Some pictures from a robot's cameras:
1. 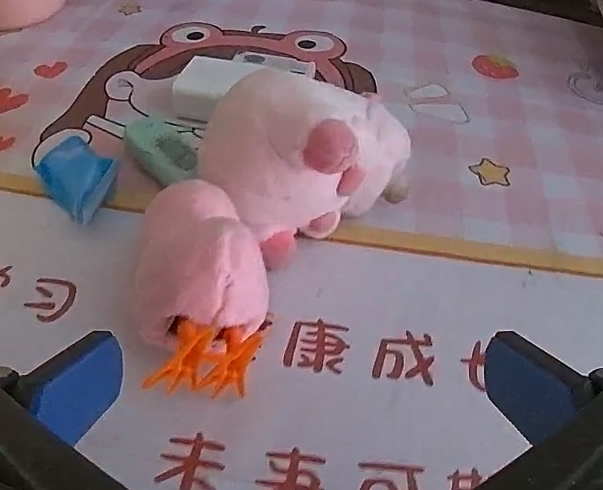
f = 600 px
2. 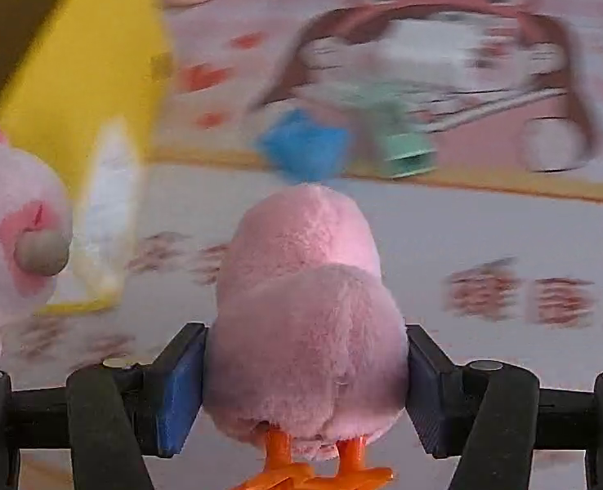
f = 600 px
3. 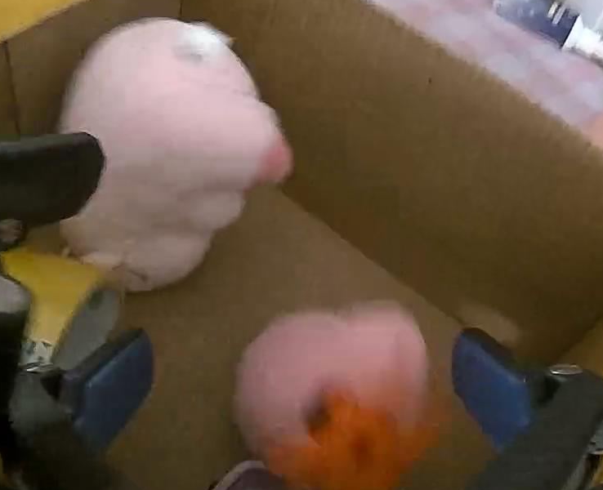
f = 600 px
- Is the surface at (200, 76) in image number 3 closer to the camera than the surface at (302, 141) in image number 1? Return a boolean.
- true
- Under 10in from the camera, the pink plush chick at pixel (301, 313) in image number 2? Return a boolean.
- true
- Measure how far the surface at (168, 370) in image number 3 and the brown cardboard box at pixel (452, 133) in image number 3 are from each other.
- 5.6in
